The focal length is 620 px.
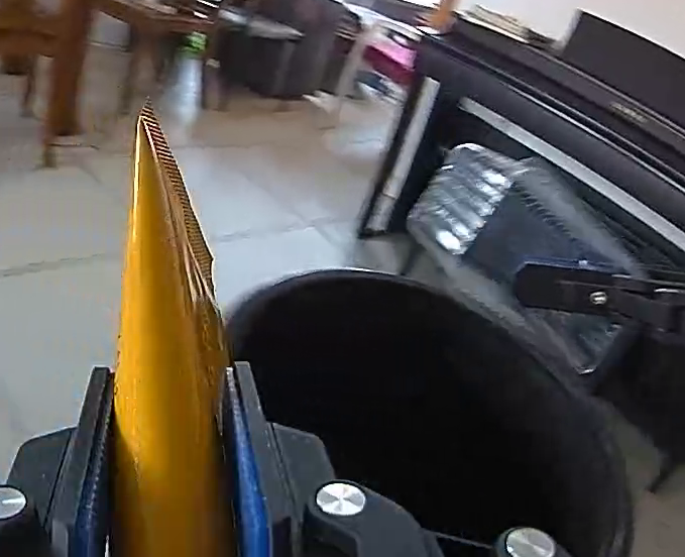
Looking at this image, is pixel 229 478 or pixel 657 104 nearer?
pixel 229 478

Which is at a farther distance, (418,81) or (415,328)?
(418,81)

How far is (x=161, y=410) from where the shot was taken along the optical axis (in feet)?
0.337

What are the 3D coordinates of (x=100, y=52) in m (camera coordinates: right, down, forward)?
(-1.332, -1.287, 3.186)

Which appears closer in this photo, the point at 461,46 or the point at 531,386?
the point at 531,386

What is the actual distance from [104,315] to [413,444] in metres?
1.175

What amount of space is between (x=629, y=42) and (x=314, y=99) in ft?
7.705

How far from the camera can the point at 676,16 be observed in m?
1.738

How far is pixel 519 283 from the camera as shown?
0.255 m

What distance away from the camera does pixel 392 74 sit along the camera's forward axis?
10.473ft

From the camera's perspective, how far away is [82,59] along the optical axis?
2.103 m

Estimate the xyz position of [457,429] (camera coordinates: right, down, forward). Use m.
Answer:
(0.095, 0.119, 0.485)

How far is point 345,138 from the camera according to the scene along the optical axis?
3276 millimetres

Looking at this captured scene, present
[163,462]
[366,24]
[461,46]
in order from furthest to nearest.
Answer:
[366,24] > [461,46] > [163,462]

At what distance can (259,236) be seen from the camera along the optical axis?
6.925 ft

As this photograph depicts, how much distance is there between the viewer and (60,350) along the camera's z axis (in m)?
1.314

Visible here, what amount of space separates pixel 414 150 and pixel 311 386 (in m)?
1.977

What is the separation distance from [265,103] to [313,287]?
3.157 metres

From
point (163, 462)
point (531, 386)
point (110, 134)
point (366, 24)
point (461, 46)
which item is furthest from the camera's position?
point (366, 24)

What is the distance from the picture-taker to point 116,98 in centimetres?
270.6

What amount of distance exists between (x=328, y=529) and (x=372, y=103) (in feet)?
13.753

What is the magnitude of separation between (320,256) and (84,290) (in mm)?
865

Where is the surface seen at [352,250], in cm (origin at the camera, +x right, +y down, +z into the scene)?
(3.7, -9.9, 226.5)
